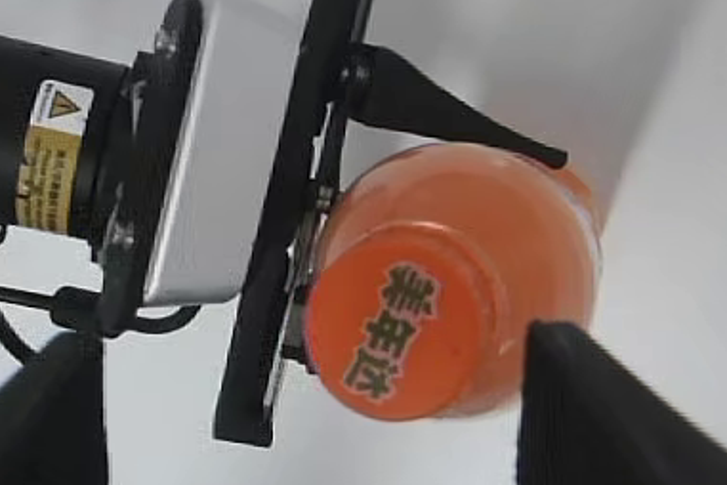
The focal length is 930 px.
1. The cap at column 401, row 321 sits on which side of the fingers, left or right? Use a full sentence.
To center on the cap at column 401, row 321, the arm must translate right.
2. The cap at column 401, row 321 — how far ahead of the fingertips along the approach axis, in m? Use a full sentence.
To be level with the cap at column 401, row 321, the gripper must still advance 0.024 m.
